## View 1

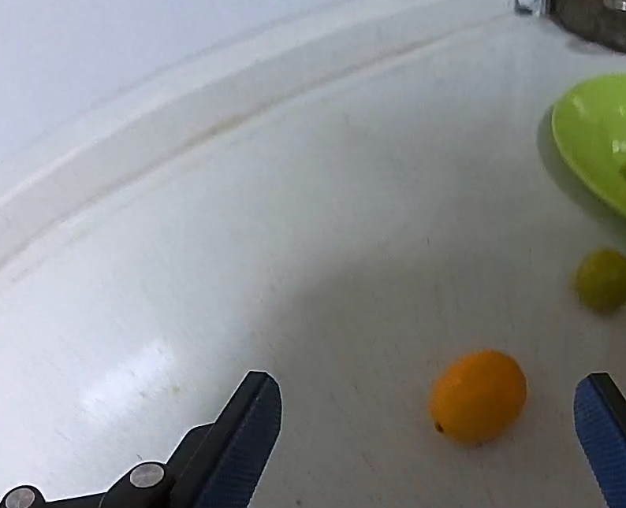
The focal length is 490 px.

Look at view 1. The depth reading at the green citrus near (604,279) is 18 centimetres.
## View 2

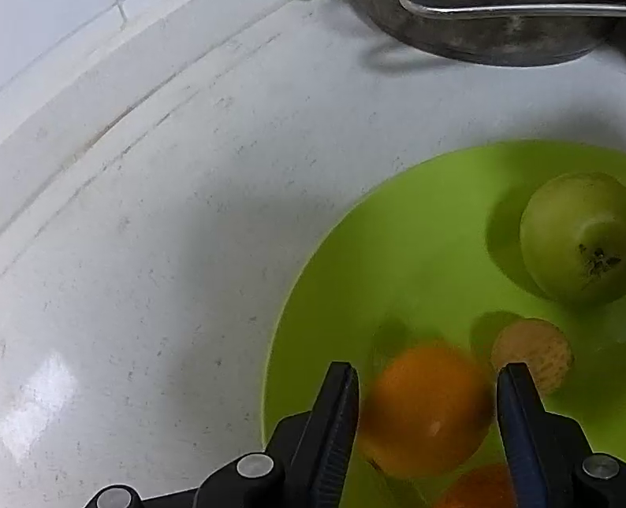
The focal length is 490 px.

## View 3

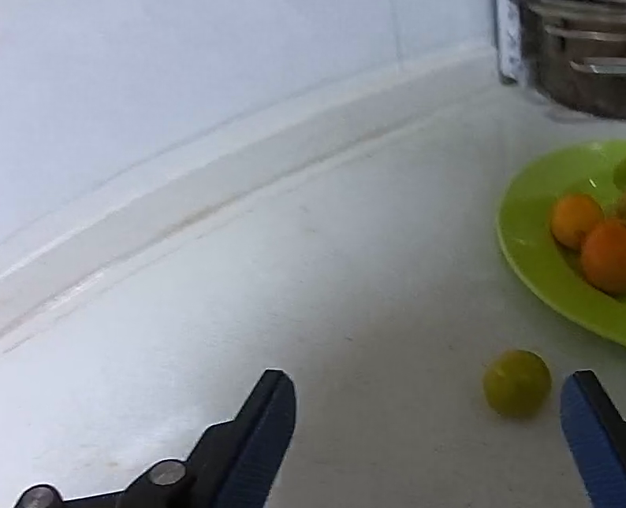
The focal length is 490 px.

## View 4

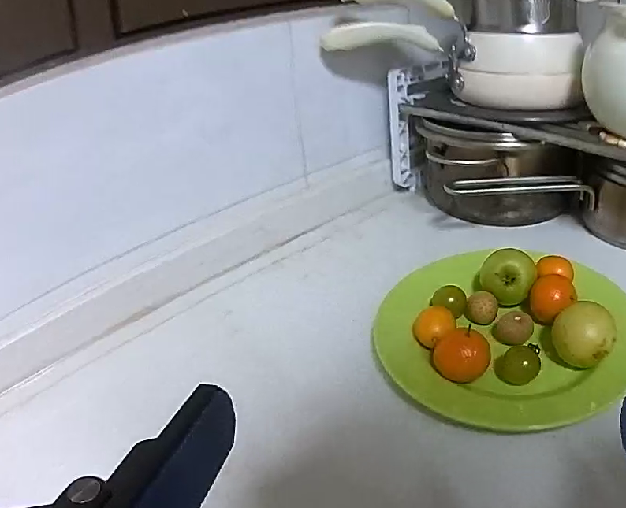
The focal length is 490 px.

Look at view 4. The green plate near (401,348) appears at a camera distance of 36 centimetres.
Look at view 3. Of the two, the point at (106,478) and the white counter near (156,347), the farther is the white counter near (156,347).
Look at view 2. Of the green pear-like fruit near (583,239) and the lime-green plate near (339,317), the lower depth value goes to the green pear-like fruit.
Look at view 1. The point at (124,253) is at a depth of 29 centimetres.
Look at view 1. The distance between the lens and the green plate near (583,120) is 28 centimetres.
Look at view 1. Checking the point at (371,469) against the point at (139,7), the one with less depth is the point at (371,469).
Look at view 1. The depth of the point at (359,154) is 31 centimetres.
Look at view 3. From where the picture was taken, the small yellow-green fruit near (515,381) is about 18 centimetres away.
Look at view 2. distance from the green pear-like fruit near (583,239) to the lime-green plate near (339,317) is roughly 9 centimetres
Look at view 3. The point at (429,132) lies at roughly 43 centimetres from the camera.
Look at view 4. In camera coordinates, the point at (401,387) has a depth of 32 centimetres.
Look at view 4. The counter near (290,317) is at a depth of 44 centimetres.
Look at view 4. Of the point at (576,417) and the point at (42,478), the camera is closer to the point at (576,417).
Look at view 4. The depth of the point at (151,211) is 47 centimetres.
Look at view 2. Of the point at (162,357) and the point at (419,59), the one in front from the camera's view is the point at (162,357).
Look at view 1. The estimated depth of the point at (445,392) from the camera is 16 centimetres.
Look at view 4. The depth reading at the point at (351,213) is 60 centimetres.
